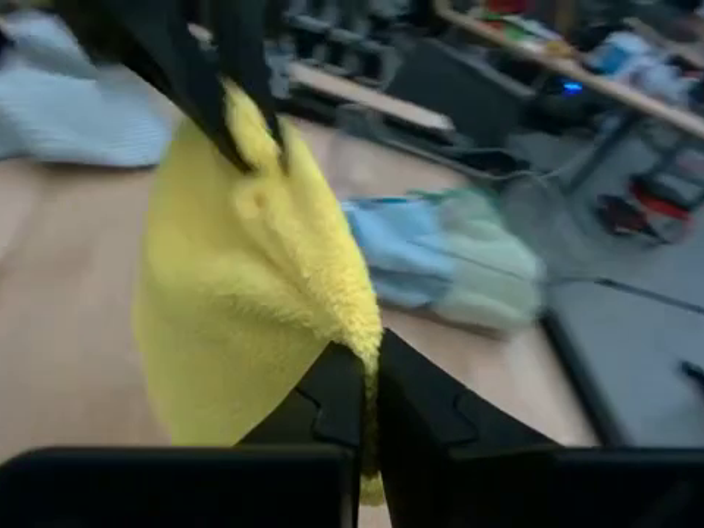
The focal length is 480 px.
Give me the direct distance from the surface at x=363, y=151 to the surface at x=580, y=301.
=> roughly 215.3 centimetres
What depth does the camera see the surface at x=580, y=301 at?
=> About 245.2 centimetres from the camera.
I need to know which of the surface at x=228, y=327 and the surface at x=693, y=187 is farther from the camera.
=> The surface at x=693, y=187 is further away.
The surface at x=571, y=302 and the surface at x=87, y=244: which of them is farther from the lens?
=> The surface at x=571, y=302 is deeper.
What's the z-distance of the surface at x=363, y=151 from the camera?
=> It's roughly 64.3 centimetres from the lens.
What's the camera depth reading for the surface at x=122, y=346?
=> 30.2 centimetres, roughly.
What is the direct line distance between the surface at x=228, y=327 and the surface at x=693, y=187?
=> Roughly 418.4 centimetres in a straight line.
